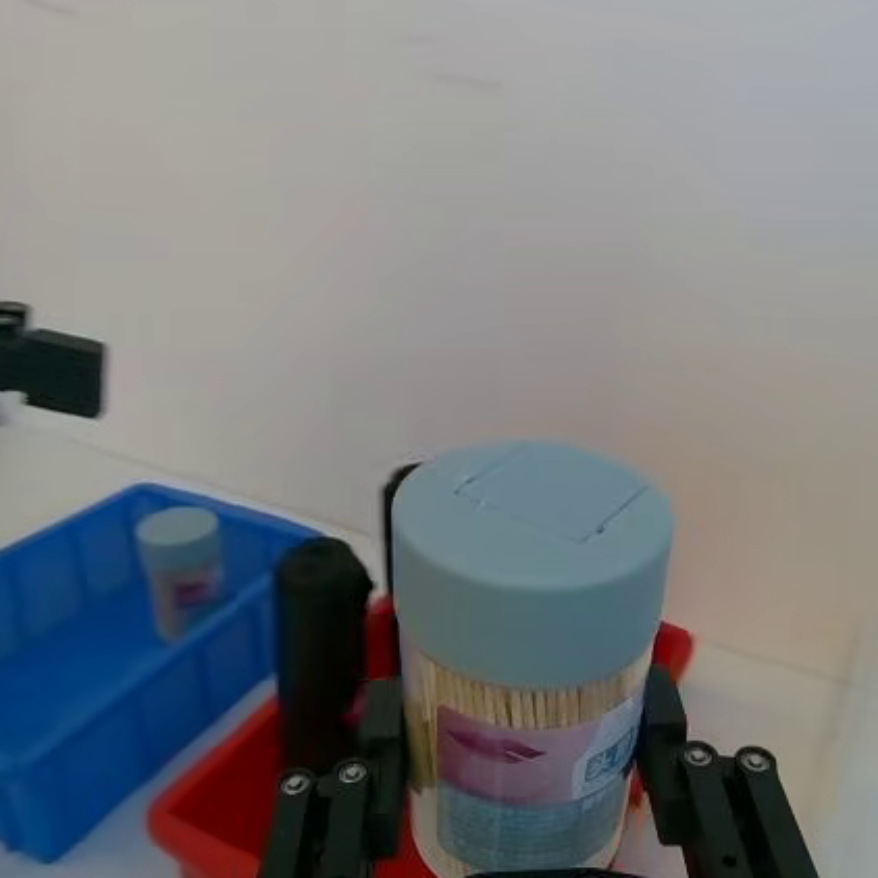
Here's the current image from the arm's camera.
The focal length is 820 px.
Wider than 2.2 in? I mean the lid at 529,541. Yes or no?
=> No.
